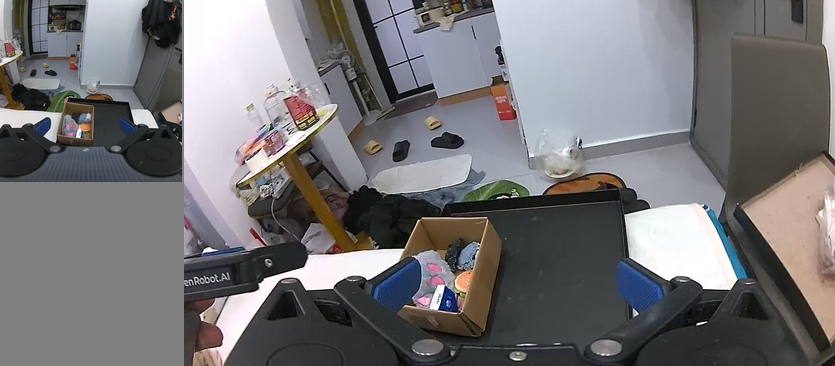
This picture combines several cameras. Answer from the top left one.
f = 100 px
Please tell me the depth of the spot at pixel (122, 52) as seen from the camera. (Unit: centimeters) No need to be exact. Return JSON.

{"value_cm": 133}

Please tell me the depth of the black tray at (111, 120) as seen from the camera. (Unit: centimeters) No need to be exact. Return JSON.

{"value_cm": 59}

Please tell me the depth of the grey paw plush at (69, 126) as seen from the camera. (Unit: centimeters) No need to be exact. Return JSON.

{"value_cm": 45}

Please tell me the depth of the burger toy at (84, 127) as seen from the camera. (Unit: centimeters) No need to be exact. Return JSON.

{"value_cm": 50}

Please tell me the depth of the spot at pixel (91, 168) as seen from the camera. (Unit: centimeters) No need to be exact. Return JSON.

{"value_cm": 4}

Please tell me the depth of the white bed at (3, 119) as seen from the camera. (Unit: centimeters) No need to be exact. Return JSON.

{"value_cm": 46}

